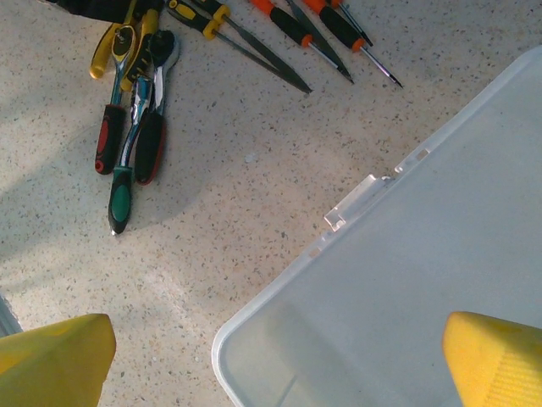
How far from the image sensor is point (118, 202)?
296 mm

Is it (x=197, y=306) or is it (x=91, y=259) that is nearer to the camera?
(x=197, y=306)

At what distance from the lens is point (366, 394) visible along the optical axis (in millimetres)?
235

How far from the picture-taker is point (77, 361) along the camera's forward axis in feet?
0.257

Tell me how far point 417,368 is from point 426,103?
0.193 meters

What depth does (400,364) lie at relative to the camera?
231 millimetres

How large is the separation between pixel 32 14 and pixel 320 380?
1.631 ft

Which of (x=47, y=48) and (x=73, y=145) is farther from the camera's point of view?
(x=47, y=48)

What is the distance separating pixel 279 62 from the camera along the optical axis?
0.289 metres

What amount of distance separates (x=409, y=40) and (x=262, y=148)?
14.5 cm

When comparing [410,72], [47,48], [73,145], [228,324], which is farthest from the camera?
[47,48]

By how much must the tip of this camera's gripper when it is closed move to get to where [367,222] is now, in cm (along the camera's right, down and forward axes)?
(7.0, -2.3, 15.5)

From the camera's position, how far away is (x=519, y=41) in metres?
0.238

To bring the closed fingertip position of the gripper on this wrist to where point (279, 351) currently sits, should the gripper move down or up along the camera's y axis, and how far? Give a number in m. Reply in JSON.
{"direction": "down", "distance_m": 0.077}

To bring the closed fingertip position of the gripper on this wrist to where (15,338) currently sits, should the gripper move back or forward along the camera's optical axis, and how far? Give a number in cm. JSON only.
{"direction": "back", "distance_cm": 1.8}

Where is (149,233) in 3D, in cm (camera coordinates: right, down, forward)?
(-11.3, 2.4, 30.4)

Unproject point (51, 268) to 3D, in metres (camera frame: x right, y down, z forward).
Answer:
(-0.222, 0.062, 0.330)

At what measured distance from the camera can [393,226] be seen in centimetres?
24.3

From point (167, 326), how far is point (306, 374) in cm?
12.6

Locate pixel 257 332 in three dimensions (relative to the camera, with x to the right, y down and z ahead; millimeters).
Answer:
(-12, 100, 263)

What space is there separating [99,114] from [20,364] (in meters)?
0.328

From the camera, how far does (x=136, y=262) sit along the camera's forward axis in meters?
0.304

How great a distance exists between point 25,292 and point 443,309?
15.20 inches

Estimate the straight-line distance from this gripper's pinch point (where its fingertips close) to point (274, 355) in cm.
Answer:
18.2

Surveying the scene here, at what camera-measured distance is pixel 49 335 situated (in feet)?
0.252

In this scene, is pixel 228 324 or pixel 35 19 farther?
pixel 35 19

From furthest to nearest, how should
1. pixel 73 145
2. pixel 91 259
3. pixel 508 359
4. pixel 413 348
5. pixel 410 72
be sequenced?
1. pixel 73 145
2. pixel 91 259
3. pixel 410 72
4. pixel 413 348
5. pixel 508 359
